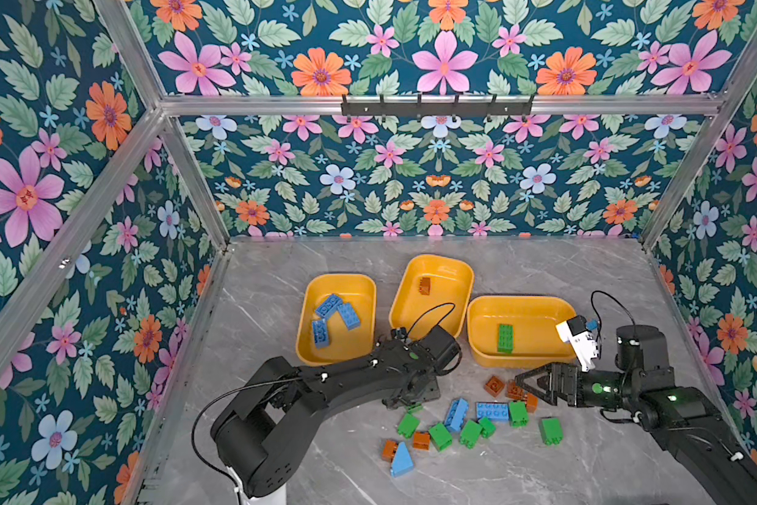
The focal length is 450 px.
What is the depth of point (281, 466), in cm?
47.6
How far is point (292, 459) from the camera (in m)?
0.49
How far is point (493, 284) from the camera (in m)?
1.13
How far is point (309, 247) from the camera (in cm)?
121.0
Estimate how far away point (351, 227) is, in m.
1.23
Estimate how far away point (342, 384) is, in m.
0.54
